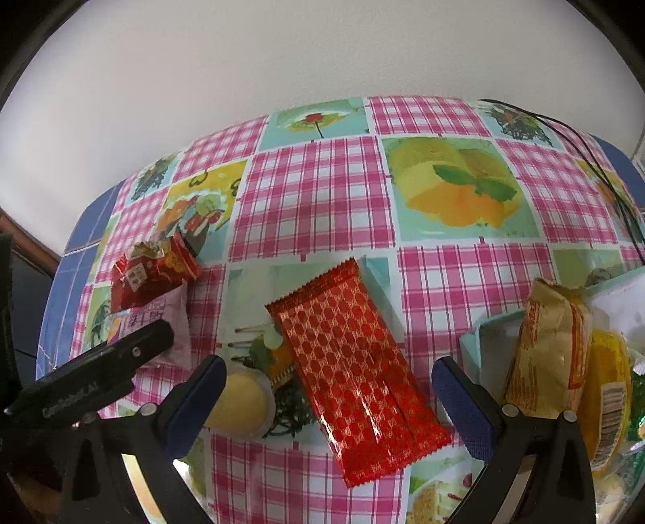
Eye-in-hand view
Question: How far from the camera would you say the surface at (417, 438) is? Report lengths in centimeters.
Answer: Roughly 10 cm.

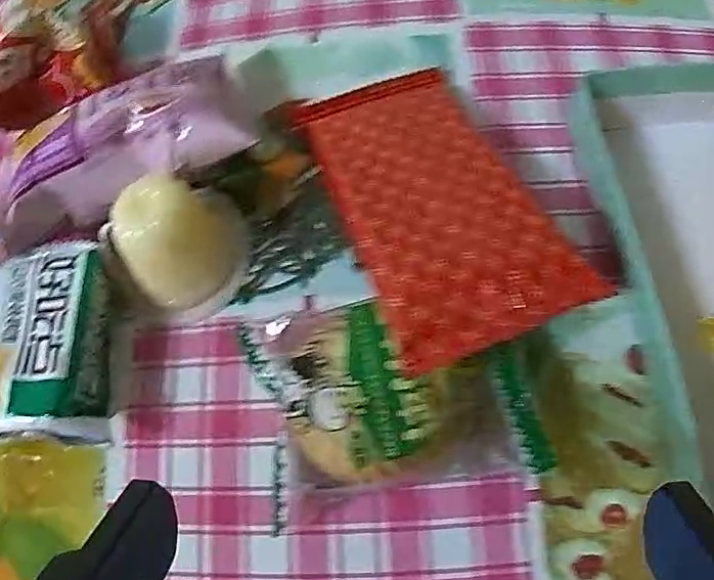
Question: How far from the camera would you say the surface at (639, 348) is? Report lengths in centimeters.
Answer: Roughly 18 cm.

